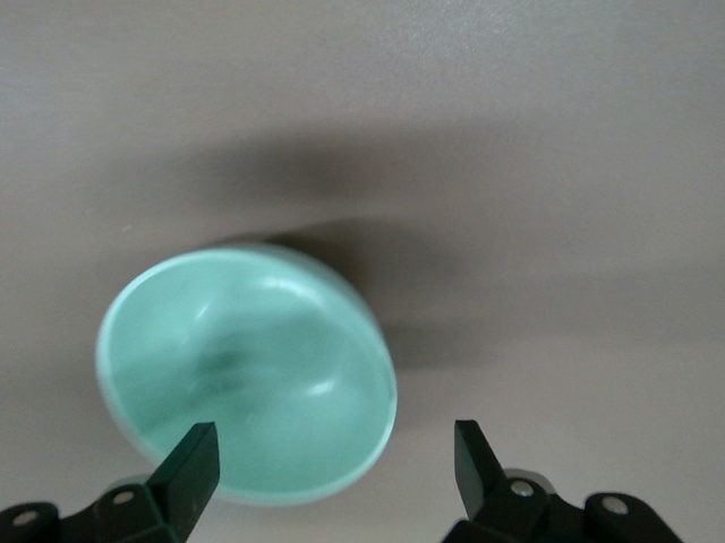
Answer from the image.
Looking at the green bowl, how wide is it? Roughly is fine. 5 in
